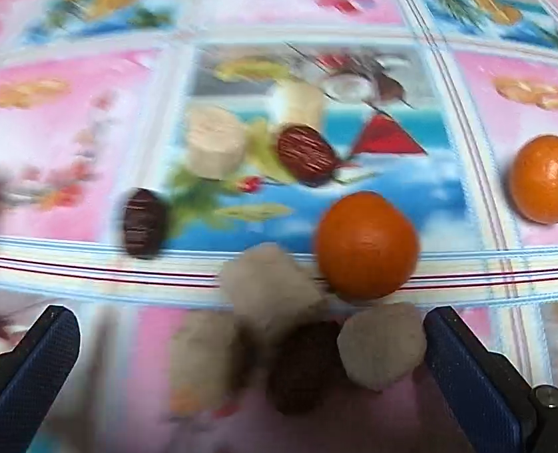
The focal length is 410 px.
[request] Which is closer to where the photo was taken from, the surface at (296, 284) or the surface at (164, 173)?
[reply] The surface at (296, 284) is in front.
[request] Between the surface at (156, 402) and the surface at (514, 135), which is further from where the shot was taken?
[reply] The surface at (514, 135) is the farther one.
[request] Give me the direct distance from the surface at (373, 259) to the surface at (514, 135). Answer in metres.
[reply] Close to 0.121m.
